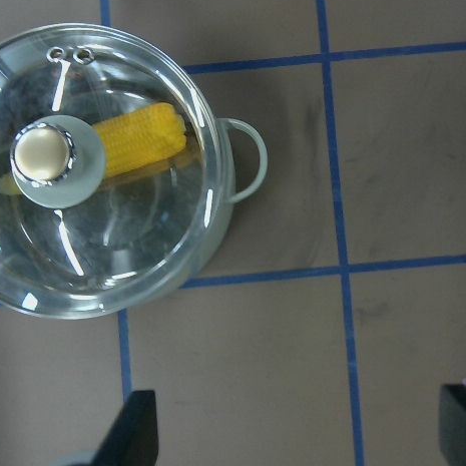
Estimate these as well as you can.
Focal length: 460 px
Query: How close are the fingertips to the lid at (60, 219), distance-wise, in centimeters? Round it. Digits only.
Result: 36
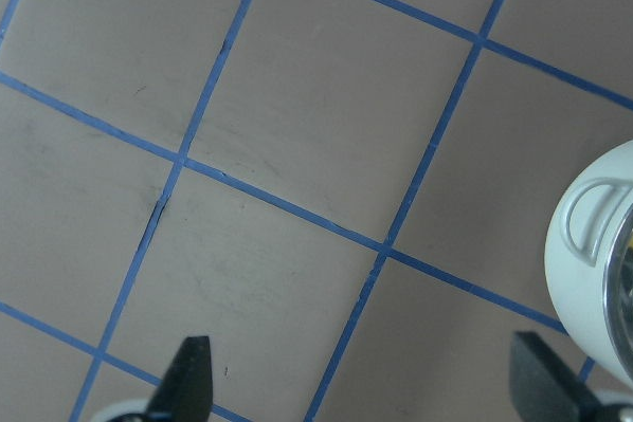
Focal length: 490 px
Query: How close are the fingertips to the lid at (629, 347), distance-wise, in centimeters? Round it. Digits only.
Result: 32
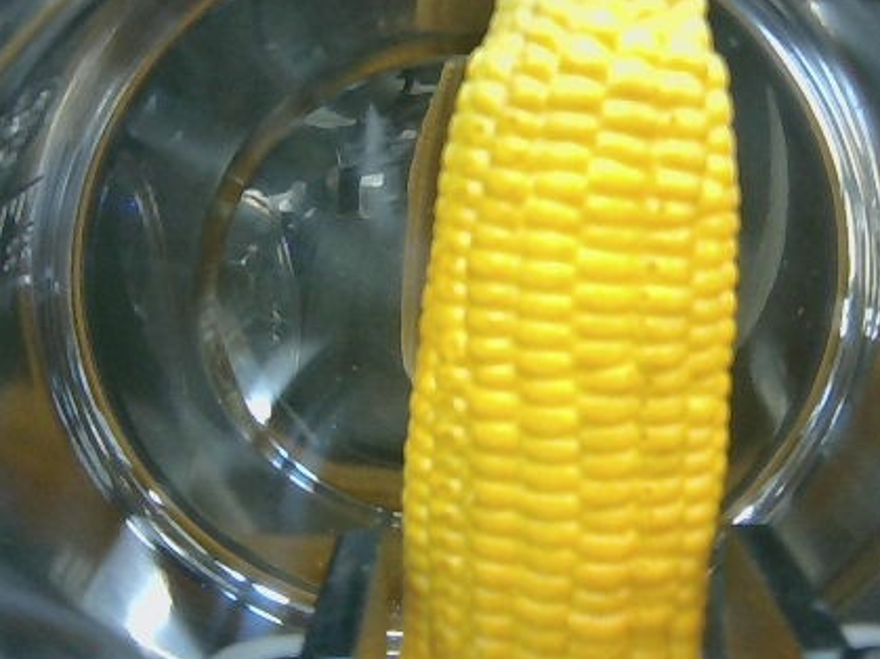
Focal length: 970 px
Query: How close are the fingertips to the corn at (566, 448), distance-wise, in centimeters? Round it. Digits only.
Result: 4
